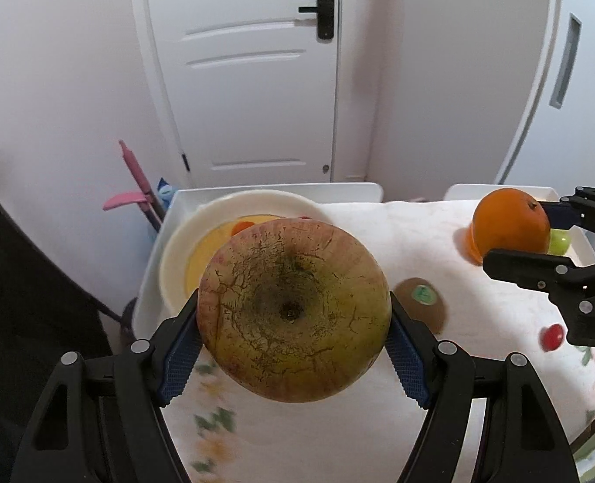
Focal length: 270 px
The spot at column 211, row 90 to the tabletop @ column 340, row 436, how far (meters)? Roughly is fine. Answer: 1.18 m
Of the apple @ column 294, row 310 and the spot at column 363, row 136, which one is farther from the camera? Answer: the spot at column 363, row 136
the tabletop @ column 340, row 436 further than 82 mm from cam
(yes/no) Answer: yes
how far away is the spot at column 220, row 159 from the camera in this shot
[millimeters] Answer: 1259 mm
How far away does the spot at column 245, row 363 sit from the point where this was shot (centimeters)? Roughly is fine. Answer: 8 cm
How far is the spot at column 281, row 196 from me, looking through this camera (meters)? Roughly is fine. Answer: 0.31 m
